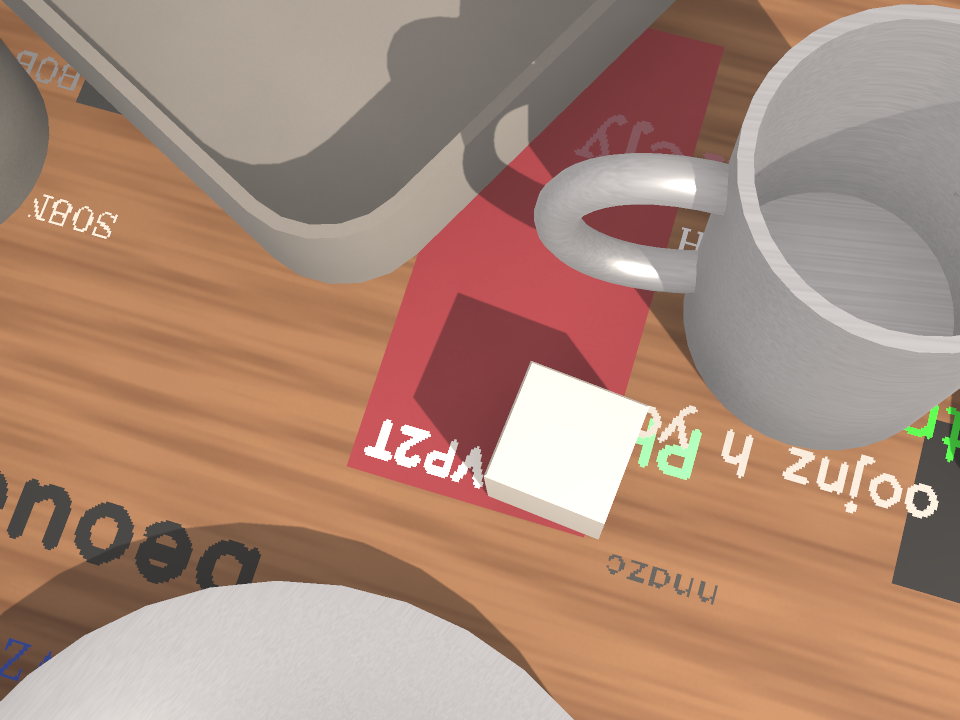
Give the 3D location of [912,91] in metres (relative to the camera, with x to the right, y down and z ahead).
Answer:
(0.088, -0.055, 0.261)

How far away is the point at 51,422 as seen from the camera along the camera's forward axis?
31.3cm

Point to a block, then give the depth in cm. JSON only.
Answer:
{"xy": [564, 449], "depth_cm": 27.7}

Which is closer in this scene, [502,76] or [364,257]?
[364,257]

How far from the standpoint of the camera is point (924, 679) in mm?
289

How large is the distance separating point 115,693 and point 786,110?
0.619ft

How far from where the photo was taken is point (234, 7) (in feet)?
1.104

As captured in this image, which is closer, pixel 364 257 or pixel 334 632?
pixel 334 632

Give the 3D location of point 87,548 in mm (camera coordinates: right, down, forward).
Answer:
(-93, 45, 304)

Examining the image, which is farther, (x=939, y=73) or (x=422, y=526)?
(x=422, y=526)

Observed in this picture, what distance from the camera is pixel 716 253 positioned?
0.846 feet

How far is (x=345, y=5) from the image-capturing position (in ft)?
1.100

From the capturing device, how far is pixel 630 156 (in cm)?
24.4

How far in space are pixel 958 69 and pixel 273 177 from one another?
0.163 m

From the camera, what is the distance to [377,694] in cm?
28.2

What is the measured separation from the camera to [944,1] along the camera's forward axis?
13.06 inches

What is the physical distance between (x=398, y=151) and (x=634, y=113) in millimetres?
61

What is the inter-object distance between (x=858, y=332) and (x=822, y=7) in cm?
14.3
